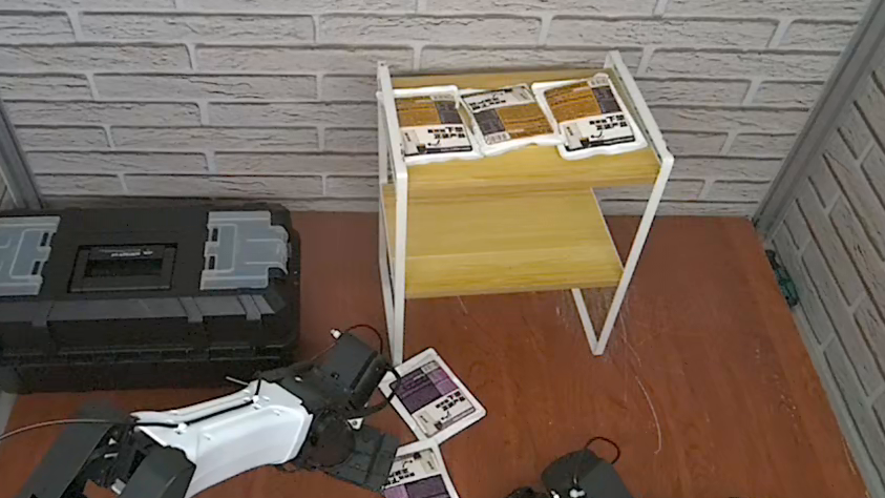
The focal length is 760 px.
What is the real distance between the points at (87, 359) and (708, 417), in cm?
80.8
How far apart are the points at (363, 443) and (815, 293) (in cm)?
75.2
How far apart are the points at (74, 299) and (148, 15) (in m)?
0.39
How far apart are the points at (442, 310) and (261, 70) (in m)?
0.43
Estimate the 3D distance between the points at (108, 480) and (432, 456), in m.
0.50
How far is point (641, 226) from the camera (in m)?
0.87
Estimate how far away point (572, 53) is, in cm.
104.3
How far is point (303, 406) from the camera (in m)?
0.67
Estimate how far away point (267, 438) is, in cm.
62.9
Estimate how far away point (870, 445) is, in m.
1.02
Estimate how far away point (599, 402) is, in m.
1.02
